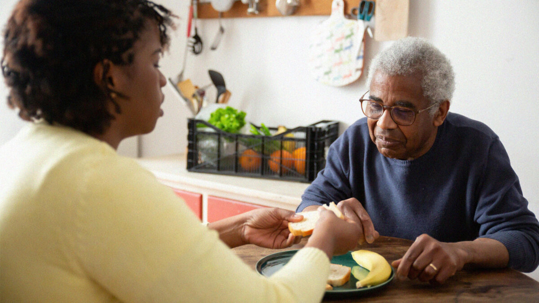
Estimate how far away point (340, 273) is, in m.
1.15
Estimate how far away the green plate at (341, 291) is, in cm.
122.6
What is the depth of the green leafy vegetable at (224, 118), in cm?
255.3
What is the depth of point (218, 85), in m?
2.92
